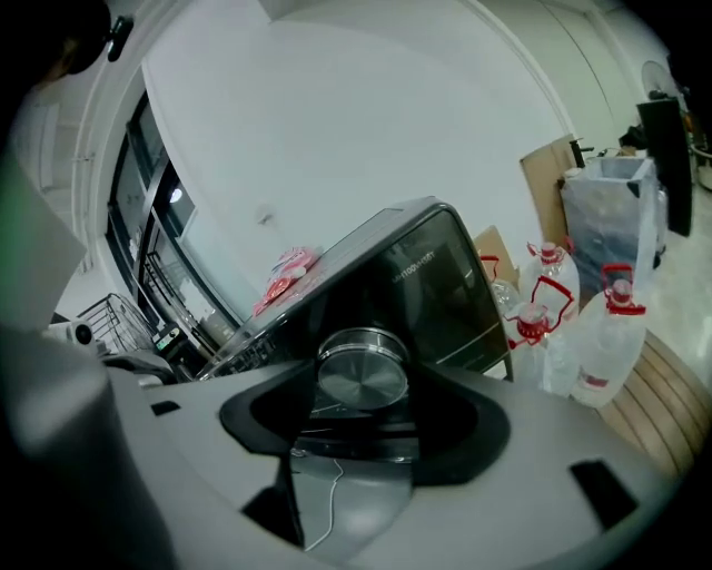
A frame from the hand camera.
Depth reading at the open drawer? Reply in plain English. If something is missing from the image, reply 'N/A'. N/A
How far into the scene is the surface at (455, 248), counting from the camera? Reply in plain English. Measured from the camera, the surface at (455, 248) is 0.087 meters away.
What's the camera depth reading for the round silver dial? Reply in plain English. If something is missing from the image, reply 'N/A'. In this image, the depth of the round silver dial is roughly 0.093 meters.
